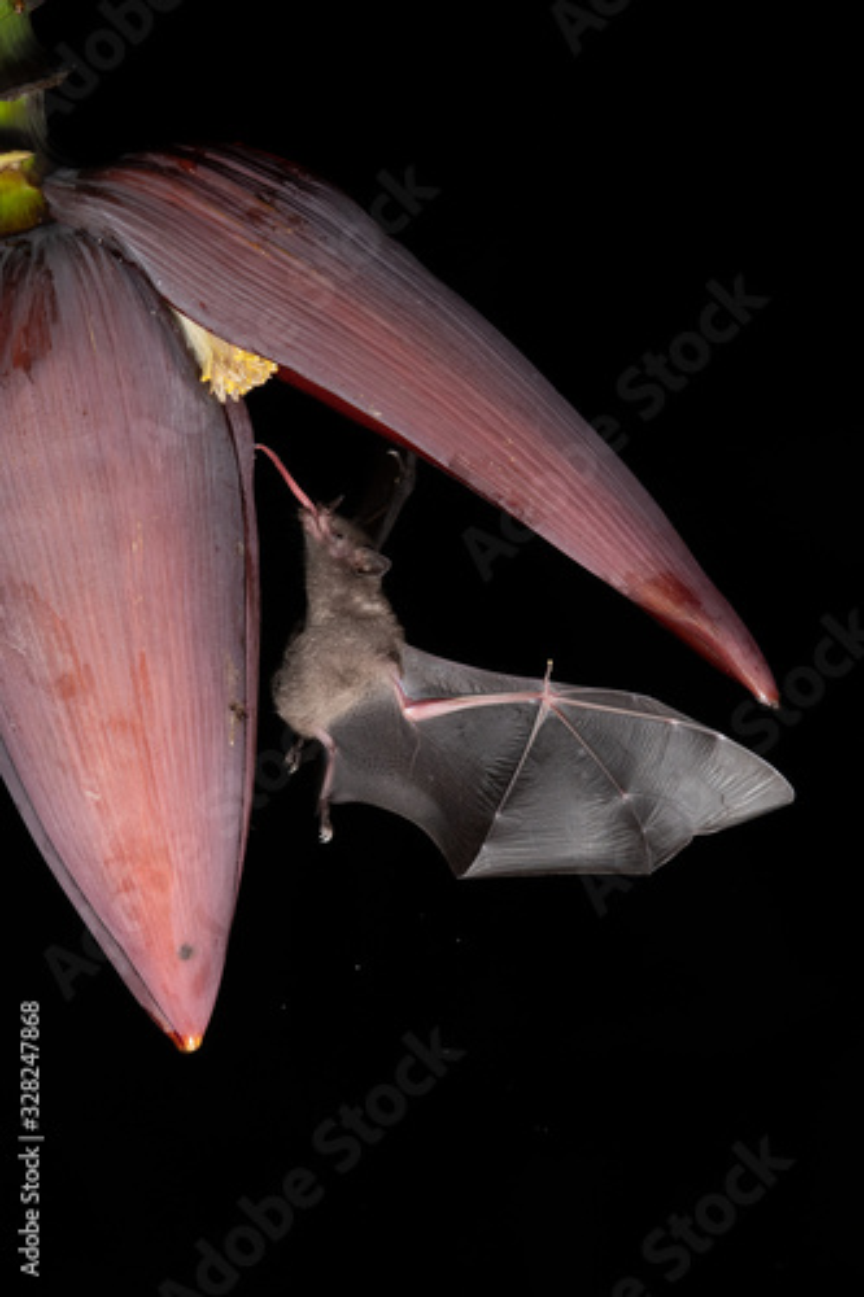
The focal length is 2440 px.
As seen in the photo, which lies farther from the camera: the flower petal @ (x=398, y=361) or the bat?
the bat
